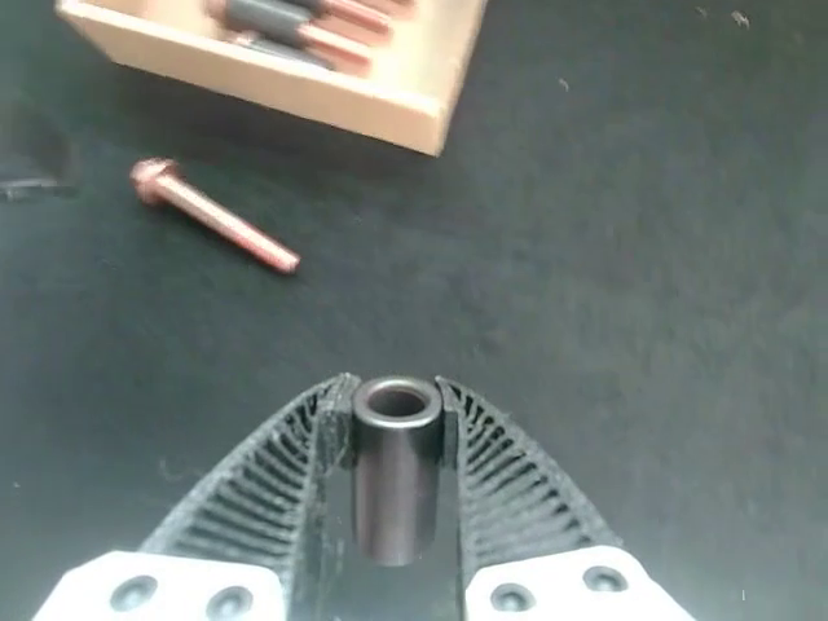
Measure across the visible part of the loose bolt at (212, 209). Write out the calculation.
Actual size ~ 7.5 cm
Opposite edges: (133, 168), (294, 252)
Size in the image = sqrt((294 - 133)**2 + (252 - 168)**2) = 182 px
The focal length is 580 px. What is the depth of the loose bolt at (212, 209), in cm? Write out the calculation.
Depth = focal length * actual size / size in the image = 580 * 7.5 / 182 = 23.9 cm
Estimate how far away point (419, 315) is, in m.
0.253
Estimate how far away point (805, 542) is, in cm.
23.9
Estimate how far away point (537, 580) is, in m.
0.076
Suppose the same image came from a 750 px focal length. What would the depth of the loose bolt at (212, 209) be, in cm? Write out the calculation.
Depth = focal length * actual size / size in the image = 750 * 7.5 / 182 = 30.9 cm
